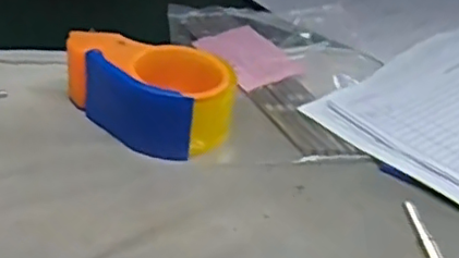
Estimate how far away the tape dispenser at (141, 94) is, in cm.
54.3
